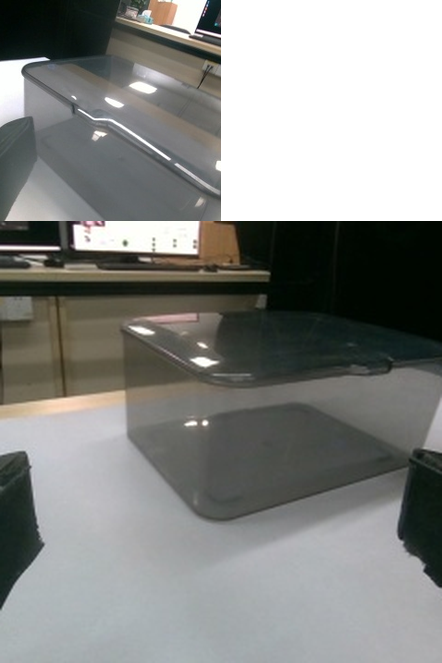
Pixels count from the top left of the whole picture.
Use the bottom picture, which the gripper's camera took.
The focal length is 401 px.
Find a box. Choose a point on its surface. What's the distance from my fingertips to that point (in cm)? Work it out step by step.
Where the fingertips would meet: pixel (211, 469), depth ≈ 11.4 cm
Box: pixel (284, 405), depth ≈ 24.3 cm
Ahead = object depth − fingertip depth = 24.3 − 11.4 = 12.9 cm
Right of the fingertips ≈ 5.5 cm
Down from the fingertips ≈ -3.0 cm
Distance = √(ahead² + right² + down²) = √(12.9² + 5.5² + (-3.0)²) = 14.3 cm
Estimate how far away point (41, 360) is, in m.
1.454
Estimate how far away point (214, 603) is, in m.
0.206
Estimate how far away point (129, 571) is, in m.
0.223
